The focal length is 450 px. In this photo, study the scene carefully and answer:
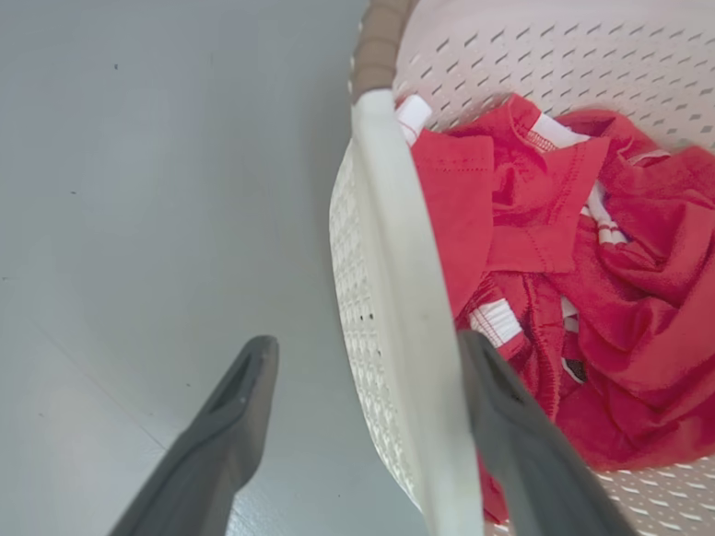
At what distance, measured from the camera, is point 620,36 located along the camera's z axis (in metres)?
0.220

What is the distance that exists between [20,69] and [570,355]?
0.321 metres

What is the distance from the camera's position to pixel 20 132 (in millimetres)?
220

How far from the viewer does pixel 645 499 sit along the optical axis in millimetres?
201

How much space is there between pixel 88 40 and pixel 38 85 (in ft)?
0.106

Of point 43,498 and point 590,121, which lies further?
point 590,121

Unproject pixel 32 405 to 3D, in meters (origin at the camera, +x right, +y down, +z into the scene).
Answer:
(-0.147, 0.062, 0.205)

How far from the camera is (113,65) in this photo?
0.233 meters

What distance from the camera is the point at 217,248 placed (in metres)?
0.233

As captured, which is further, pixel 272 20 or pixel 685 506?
pixel 272 20

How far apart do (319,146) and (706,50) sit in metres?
0.193

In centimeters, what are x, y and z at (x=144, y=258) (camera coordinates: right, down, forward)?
(-10.2, -0.4, 22.4)

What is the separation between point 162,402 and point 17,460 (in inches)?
2.59

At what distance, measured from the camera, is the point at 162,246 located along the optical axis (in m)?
0.227

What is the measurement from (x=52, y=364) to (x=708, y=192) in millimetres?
340

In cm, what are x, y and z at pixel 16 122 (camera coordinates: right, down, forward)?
(-15.7, -6.7, 22.0)

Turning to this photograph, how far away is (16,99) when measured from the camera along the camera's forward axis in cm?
22.1

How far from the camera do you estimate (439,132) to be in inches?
9.49

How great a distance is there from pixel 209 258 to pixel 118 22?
123mm

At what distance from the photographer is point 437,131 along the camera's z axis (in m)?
0.240
